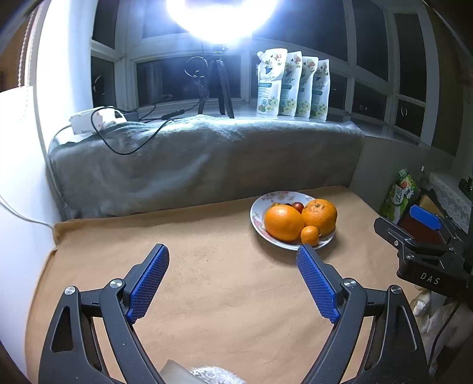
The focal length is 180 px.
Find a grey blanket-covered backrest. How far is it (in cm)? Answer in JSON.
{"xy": [201, 159], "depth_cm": 33.9}
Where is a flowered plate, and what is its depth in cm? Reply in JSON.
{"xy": [258, 209], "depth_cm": 38.0}
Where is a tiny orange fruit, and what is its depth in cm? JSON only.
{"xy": [311, 234], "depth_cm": 27.8}
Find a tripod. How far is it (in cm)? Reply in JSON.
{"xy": [224, 95], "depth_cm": 39.3}
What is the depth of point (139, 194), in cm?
33.4
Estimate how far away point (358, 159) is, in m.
0.446
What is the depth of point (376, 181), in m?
0.541
